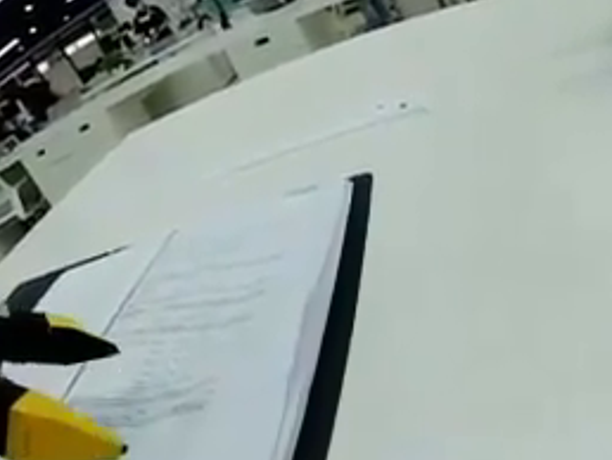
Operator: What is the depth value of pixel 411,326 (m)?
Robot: 0.263 meters
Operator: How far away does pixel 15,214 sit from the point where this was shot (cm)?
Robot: 294.4 centimeters
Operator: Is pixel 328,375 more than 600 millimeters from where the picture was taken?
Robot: no
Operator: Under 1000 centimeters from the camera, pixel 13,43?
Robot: yes
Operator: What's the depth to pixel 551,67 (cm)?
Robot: 50.5 centimeters
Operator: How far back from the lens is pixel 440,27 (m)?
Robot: 0.872 meters
